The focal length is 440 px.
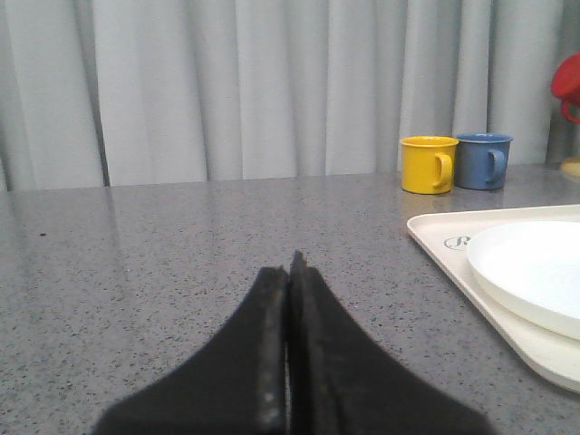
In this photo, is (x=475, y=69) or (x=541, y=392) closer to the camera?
(x=541, y=392)

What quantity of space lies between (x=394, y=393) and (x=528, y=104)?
2.551ft

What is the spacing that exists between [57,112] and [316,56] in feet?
1.295

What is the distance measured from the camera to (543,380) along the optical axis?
0.246 meters

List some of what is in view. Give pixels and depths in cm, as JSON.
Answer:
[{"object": "tray", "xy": [454, 243], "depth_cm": 42.8}]

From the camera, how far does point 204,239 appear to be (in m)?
0.469

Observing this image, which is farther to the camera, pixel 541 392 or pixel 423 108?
pixel 423 108

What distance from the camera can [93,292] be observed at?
0.367m

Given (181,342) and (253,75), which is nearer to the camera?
(181,342)

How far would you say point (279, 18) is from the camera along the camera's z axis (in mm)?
654

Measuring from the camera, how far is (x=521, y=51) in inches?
27.73

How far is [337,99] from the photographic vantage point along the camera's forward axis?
2.273 ft

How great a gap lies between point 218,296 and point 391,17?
0.528 meters

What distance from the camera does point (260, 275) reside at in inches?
4.47

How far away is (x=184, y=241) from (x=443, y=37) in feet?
1.668

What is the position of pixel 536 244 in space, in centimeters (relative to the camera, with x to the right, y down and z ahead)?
(21.9, 4.2, 39.9)

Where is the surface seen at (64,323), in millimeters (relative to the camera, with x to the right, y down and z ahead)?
(-162, 91, 322)

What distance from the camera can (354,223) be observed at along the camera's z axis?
499 mm
